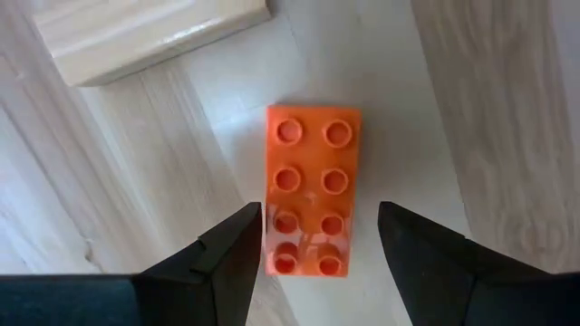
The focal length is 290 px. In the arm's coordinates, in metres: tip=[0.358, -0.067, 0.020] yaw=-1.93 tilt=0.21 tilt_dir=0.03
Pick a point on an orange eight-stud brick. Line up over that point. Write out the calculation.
Orange eight-stud brick: pixel (311, 181)
Going straight down, the gripper lands at: (319, 216)
Offset right in the image ≈ -0.004 m
Offset up in the image ≈ 0.013 m
Image right, in the arm's axes = (cos(yaw), sin(yaw)) = (cos(-1.93), sin(-1.93)) = (-0.352, -0.936)
Image up, in the arm's axes = (-sin(yaw), cos(yaw)) = (0.936, -0.352)
Move = offset right × image right + offset up × image up = -0.004 × (-0.352, -0.936) + 0.013 × (0.936, -0.352) = (0.014, -0.001) m
New position = tip + move = (0.358, -0.067) + (0.014, -0.001) = (0.372, -0.068) m
Length of the move = √(0.014² + (-0.001)²) = 0.014 m
Lined up to begin with (within 0.02 m)? 0.014 < 0.02, so yes
